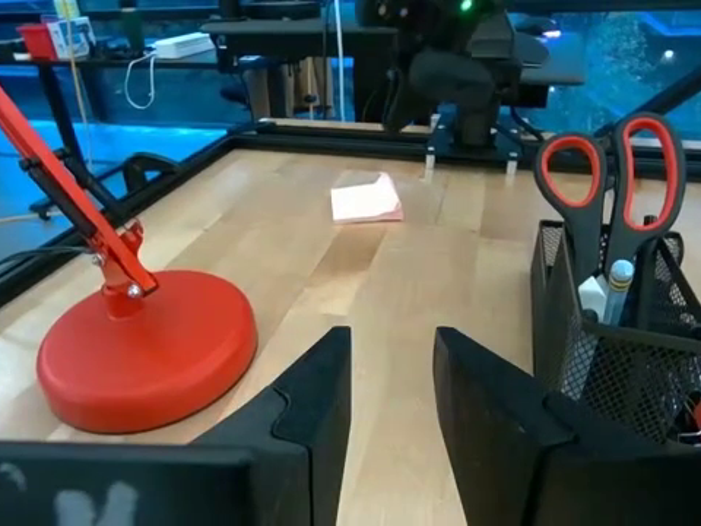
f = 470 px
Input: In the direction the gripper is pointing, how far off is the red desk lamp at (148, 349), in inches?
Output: 6.9 inches
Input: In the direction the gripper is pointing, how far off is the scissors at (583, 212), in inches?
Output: 6.5 inches
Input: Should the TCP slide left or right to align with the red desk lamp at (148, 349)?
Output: left
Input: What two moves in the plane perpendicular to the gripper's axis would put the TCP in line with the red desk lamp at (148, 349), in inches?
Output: 5.3 inches to the left / 4.0 inches down
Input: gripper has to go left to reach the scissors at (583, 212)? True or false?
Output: false
